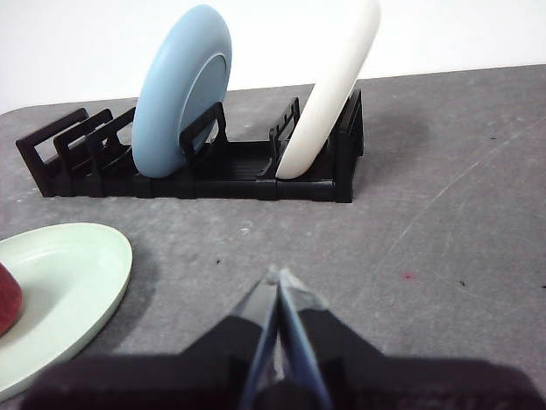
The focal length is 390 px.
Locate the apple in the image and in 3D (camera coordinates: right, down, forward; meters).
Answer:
[3, 300], at (-0.201, 0.072, 0.299)

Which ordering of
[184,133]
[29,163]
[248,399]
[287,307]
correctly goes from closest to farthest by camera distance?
[248,399] < [287,307] < [184,133] < [29,163]

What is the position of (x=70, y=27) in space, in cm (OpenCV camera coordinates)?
(-41.2, -36.2, 81.2)

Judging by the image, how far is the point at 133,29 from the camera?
2.571 feet

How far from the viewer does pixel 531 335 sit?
237mm

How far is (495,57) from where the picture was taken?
25.69 inches

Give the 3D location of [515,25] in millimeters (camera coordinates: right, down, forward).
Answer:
(384, -284, 619)

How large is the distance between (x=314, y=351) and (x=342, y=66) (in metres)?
0.266

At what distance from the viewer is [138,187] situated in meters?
0.471

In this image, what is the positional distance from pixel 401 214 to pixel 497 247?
3.28 inches

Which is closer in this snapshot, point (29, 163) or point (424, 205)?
point (424, 205)

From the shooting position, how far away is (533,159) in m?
0.400

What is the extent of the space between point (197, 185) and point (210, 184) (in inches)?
0.65

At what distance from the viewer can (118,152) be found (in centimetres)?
52.8

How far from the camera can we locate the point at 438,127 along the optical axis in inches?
19.77

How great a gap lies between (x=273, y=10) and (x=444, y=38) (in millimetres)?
297

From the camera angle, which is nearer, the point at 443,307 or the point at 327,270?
the point at 443,307

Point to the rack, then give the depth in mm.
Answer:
(211, 173), 492 mm

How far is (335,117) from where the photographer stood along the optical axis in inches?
12.91
